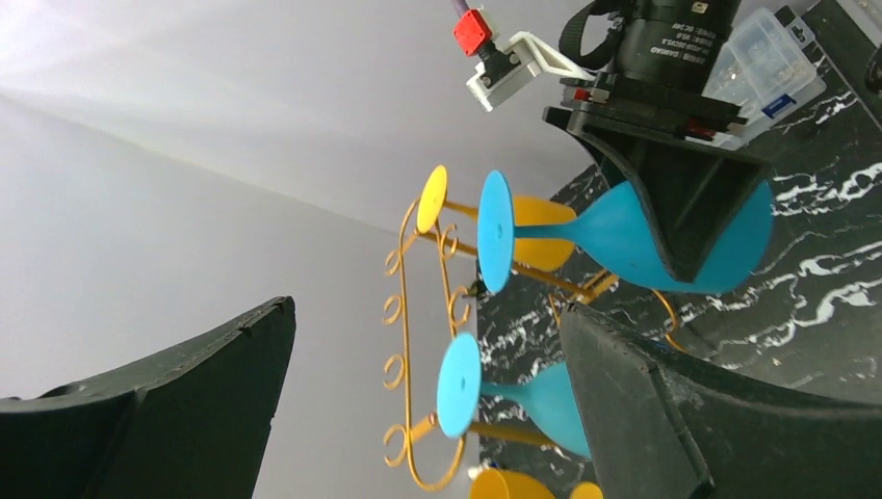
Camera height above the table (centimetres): 51.2
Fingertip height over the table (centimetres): 45.0
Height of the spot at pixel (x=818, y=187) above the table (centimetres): 0.0
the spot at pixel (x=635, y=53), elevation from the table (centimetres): 35.0
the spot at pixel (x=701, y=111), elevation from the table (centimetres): 31.4
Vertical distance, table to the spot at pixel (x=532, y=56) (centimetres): 39.5
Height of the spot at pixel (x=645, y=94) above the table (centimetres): 34.4
